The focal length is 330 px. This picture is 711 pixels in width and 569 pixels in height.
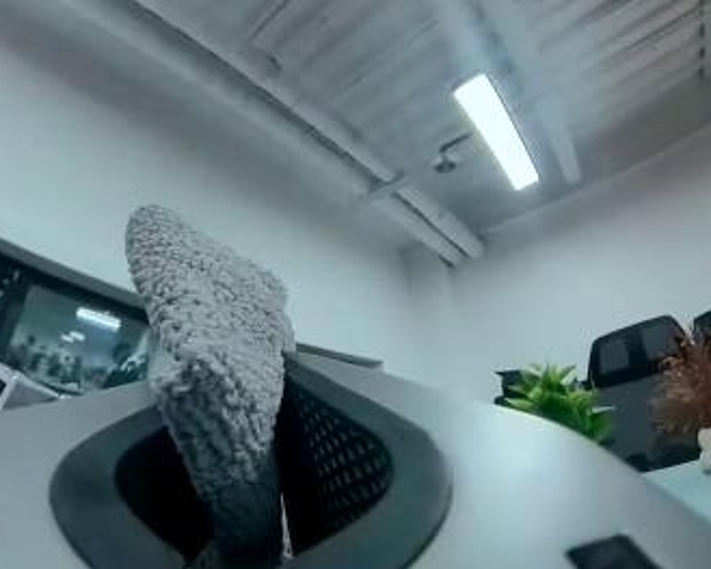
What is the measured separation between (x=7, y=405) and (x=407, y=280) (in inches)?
155.73

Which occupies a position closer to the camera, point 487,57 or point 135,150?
point 135,150

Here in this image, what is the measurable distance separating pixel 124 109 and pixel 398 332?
3.222m

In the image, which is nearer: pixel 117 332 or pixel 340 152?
pixel 117 332

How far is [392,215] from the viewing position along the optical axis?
2943 mm

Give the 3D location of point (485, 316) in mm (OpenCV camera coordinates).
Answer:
(1360, 368, 3590)

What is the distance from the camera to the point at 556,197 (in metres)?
3.325

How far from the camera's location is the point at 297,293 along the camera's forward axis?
254.3 cm

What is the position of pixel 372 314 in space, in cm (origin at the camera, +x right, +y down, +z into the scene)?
(16.6, 29.0, 327.1)

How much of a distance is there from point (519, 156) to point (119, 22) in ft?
9.002

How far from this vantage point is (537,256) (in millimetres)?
3400

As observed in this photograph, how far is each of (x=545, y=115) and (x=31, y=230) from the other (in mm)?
3602

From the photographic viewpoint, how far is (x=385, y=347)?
3316mm

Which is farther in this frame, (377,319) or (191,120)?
(377,319)

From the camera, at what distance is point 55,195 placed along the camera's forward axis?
4.089ft

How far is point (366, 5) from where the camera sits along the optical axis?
1684 millimetres

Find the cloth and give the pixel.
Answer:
[215, 364]

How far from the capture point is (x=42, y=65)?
3.642 feet
